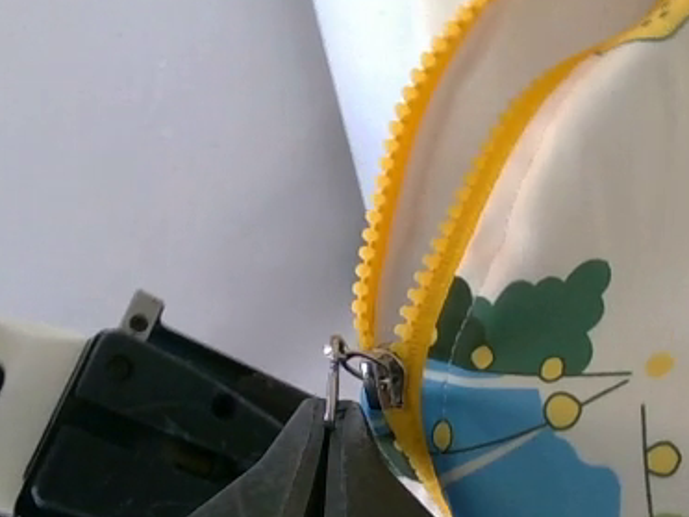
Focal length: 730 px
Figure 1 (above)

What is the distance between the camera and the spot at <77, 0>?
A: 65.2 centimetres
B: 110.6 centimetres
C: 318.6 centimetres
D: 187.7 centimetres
A: 65.2 centimetres
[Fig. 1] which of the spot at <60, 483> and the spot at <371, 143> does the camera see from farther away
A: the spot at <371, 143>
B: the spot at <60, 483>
A: the spot at <371, 143>
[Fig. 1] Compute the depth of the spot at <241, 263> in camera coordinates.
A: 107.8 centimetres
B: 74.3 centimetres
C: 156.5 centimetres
B: 74.3 centimetres
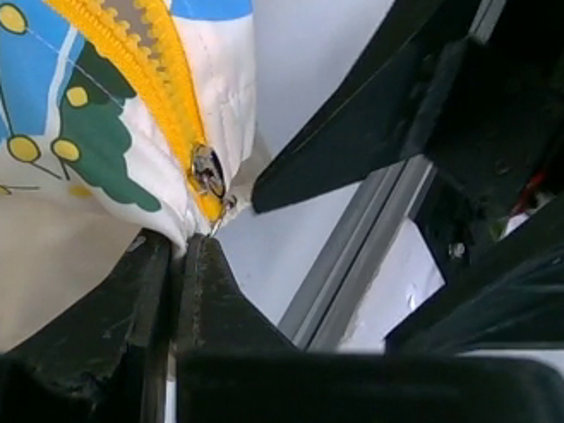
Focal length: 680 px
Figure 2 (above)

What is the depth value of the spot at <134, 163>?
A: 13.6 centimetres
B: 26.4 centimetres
A: 13.6 centimetres
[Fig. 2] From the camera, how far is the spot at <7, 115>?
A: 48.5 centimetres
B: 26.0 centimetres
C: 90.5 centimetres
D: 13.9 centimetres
D: 13.9 centimetres
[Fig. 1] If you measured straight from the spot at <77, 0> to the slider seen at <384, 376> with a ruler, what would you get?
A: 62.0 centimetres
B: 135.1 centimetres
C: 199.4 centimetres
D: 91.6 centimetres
A: 62.0 centimetres
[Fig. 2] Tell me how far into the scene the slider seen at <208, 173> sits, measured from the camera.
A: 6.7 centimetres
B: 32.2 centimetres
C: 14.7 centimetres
C: 14.7 centimetres
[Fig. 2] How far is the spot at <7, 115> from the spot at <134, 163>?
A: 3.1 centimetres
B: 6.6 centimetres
A: 3.1 centimetres
